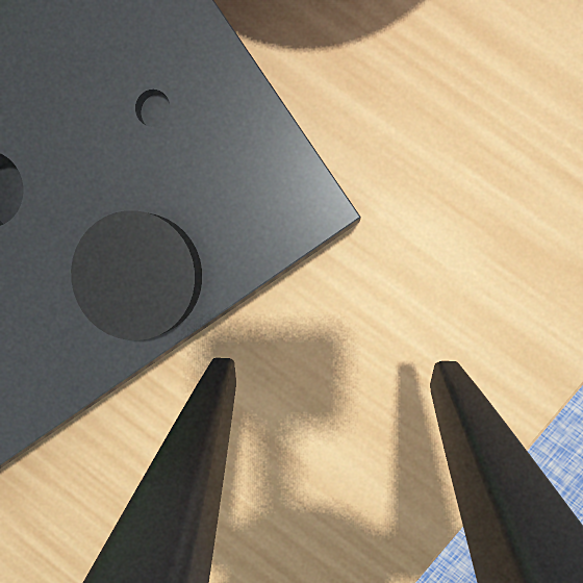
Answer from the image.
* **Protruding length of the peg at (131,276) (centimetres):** 0.9 centimeters
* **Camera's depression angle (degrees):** 82 deg
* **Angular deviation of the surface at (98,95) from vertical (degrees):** 90 deg
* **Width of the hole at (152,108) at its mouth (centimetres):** 1.3 centimeters
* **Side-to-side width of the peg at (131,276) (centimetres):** 4.6 centimeters
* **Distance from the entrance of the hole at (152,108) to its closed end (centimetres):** 0.5 centimeters
